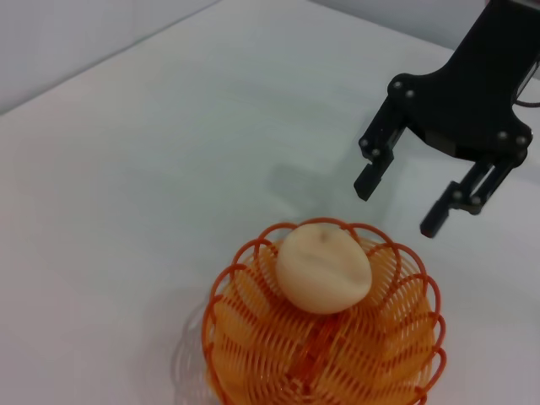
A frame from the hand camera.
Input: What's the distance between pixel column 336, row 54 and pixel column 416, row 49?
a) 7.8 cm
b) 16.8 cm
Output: b
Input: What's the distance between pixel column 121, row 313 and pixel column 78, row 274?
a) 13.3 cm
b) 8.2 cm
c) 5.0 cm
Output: c
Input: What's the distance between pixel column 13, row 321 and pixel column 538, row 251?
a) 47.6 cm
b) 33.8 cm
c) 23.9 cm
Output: a
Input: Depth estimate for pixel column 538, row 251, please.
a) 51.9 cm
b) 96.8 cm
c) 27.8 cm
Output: a
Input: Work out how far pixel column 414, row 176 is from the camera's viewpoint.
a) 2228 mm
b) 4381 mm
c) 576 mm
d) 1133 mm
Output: c
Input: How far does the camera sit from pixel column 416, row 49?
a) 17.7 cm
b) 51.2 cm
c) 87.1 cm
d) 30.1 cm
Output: c
